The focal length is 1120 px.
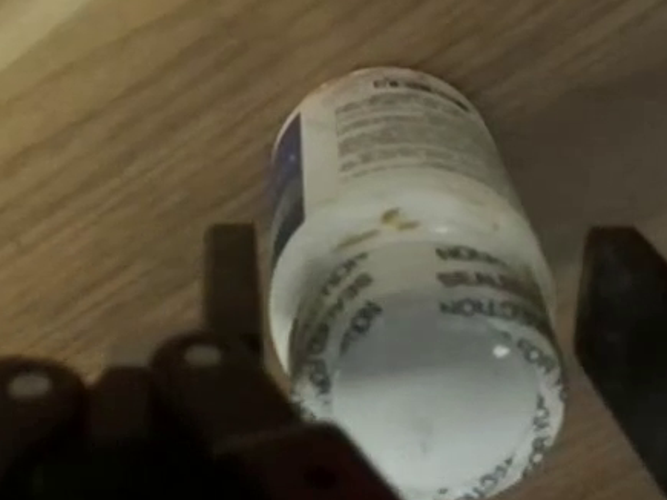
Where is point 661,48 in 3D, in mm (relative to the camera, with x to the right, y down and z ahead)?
(65, -41, 229)

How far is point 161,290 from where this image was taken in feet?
0.83

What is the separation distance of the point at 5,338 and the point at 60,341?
0.01m

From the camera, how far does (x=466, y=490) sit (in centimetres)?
17.3

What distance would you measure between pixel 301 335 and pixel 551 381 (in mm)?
36

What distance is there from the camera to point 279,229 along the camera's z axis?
194 mm

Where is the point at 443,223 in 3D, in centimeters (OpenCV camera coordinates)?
(1.6, -0.4, 17.0)

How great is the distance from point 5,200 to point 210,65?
2.17 inches

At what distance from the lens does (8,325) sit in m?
0.26

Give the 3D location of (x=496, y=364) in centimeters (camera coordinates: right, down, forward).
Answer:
(2.2, 1.6, 16.2)

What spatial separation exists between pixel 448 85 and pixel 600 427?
9.7cm

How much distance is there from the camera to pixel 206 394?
0.387 feet

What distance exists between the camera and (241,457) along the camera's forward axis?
0.10 metres

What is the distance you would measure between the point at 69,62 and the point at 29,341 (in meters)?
0.07

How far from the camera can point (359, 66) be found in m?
0.23

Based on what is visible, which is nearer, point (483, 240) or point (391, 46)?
point (483, 240)

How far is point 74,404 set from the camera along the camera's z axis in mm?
115

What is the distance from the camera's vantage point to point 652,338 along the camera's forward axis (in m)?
0.15

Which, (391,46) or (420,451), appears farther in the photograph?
(391,46)
